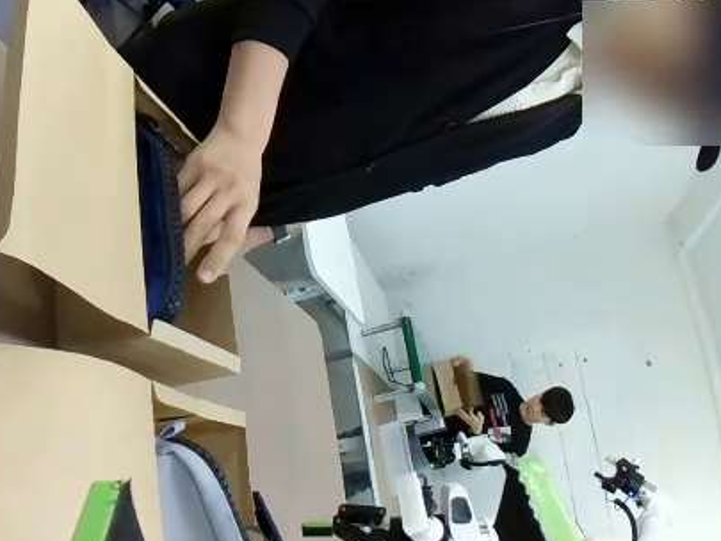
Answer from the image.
Distance of the surface at x=202, y=531 from the lens (meters)? Return JSON.

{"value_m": 0.452}

Is the surface at x=162, y=187 further back in the scene than the surface at x=648, y=305? Return JSON.

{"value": false}

Is the separation between the surface at x=412, y=68 and the camera under 2 m? Return JSON.

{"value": true}

